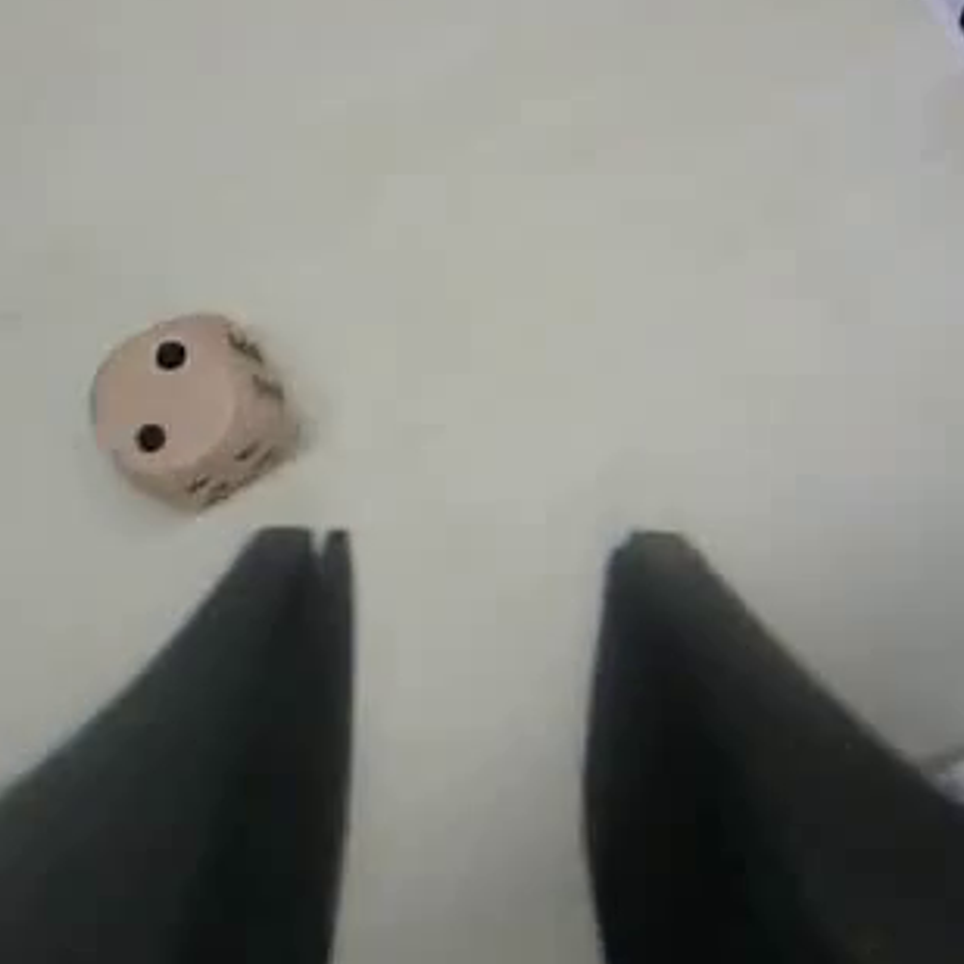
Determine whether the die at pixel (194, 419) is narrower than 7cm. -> Yes.
